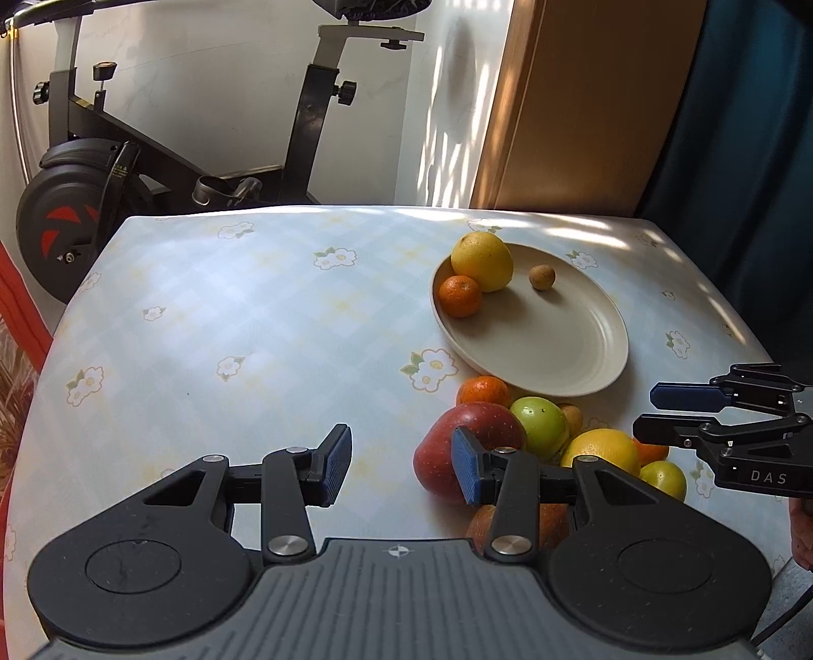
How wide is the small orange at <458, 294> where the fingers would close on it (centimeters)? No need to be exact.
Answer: 4 centimeters
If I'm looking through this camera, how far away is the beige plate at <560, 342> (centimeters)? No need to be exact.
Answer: 34 centimeters
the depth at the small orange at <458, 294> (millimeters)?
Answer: 320 millimeters
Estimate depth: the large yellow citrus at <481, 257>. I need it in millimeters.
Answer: 330 millimeters
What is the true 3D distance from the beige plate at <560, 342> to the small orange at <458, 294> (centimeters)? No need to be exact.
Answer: 11 centimeters
